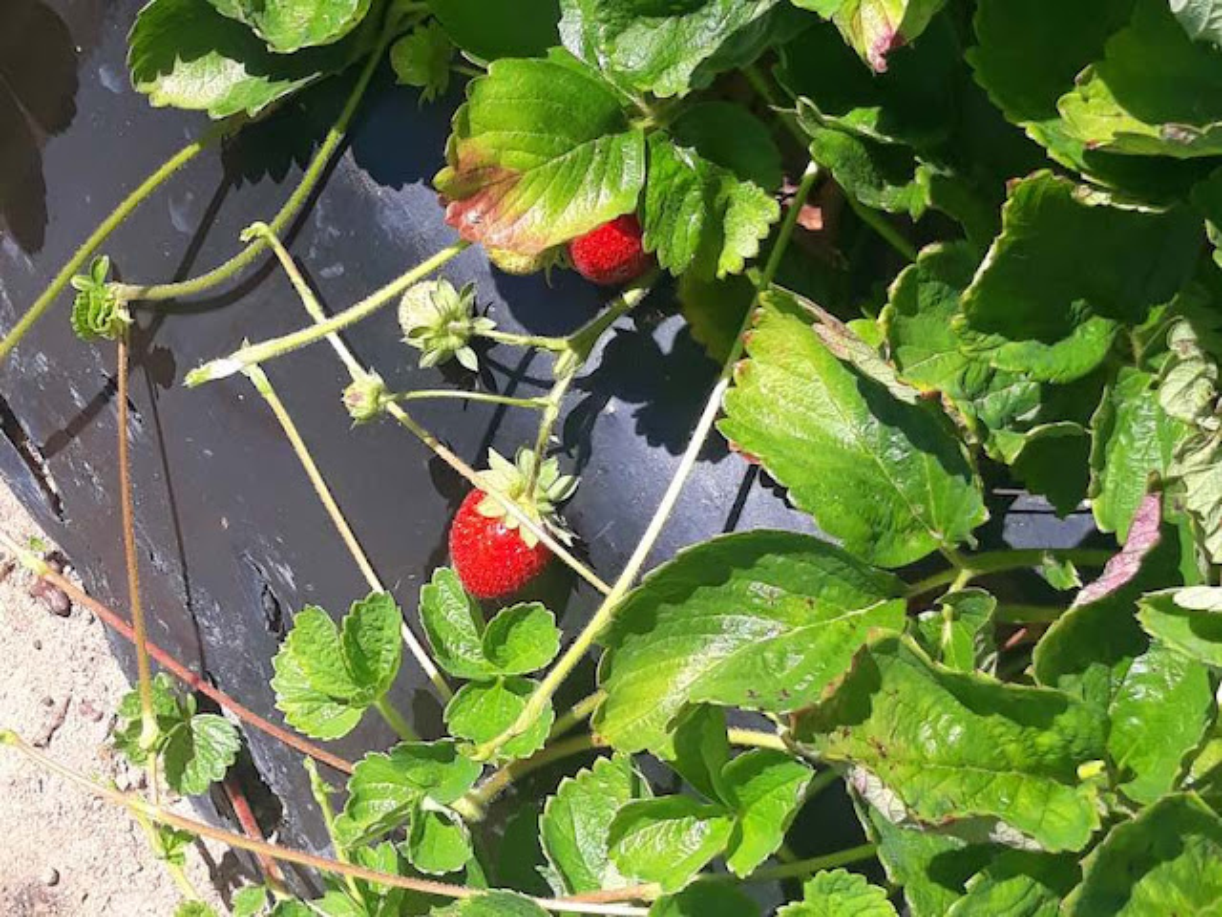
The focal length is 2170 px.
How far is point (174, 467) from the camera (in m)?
0.603
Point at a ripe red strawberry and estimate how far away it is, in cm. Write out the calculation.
Location: (501, 533)
Edges: (474, 595), (548, 459)
Size in the image = √((548 − 474)² + (595 − 459)²) = 155 px
Actual size ≈ 3.6 cm
Distance = focal length × actual size ÷ size in the image = 2170 × 3.6 ÷ 155 = 50.4 cm
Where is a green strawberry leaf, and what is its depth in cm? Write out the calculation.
Location: (963, 746)
Edges: (806, 711), (1096, 791)
Size in the image = √((1096 − 806)² + (791 − 711)²) = 301 px
Actual size ≈ 5.8 cm
Distance = focal length × actual size ÷ size in the image = 2170 × 5.8 ÷ 301 = 41.8 cm
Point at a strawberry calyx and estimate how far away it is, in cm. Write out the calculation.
Location: (522, 497)
Edges: (489, 467), (571, 533)
Size in the image = √((571 − 489)² + (533 − 467)²) = 105 px
Actual size ≈ 2.5 cm
Distance = focal length × actual size ÷ size in the image = 2170 × 2.5 ÷ 105 = 51.7 cm
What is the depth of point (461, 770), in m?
0.499
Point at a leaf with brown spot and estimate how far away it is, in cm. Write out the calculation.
Location: (539, 155)
Edges: (445, 218), (619, 104)
Size in the image = √((619 − 445)² + (218 − 104)²) = 208 px
Actual size ≈ 4.5 cm
Distance = focal length × actual size ÷ size in the image = 2170 × 4.5 ÷ 208 = 46.9 cm
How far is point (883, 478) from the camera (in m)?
0.458
